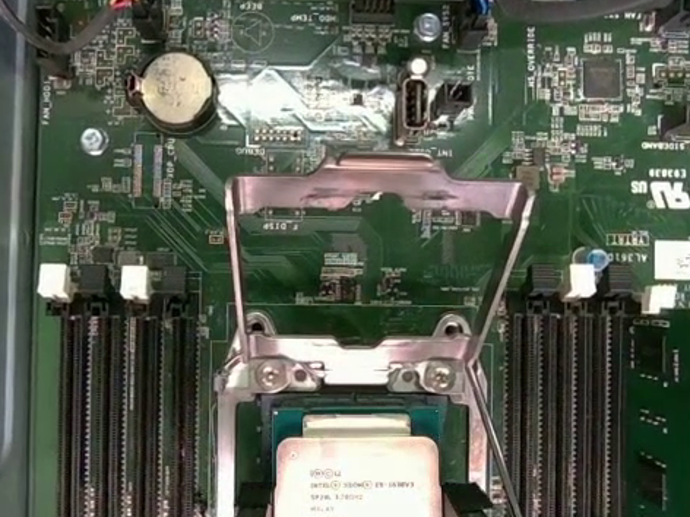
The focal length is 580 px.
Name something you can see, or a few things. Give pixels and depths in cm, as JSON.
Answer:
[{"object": "cpu cover", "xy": [376, 183], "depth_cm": 11.2}]

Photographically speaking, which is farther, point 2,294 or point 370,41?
point 370,41

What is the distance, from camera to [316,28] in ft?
0.55

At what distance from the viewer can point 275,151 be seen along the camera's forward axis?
0.544 feet

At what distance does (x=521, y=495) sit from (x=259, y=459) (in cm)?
7.5

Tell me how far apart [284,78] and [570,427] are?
12.9 cm

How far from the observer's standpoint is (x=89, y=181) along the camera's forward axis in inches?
6.35

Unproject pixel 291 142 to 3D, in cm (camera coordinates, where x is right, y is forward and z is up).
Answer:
(-1.5, 16.6, 3.3)

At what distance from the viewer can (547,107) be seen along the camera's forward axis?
0.17m

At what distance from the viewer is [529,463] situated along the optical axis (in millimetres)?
163

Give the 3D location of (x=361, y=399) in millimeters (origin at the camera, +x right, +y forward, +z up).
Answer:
(5, 158, -39)

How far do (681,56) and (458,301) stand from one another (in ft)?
0.33

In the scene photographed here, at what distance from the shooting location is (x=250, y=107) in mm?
166

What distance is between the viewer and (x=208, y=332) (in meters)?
0.16

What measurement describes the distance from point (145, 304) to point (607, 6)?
0.15m

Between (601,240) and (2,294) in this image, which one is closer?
(2,294)

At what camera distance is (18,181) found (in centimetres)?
15.5
